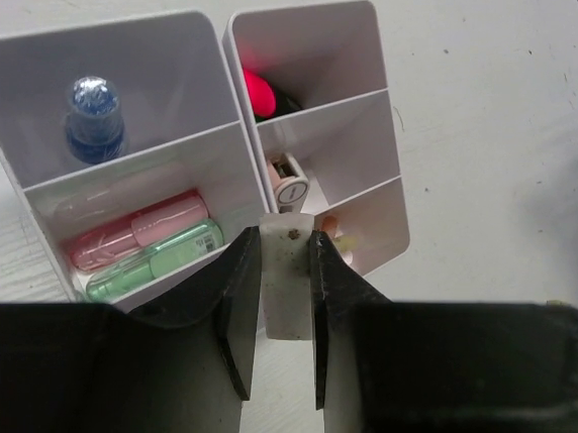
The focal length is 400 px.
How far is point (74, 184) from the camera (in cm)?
16.0
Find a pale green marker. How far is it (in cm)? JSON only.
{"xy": [192, 243], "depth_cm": 25.4}
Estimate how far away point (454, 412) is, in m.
0.029
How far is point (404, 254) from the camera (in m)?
0.351
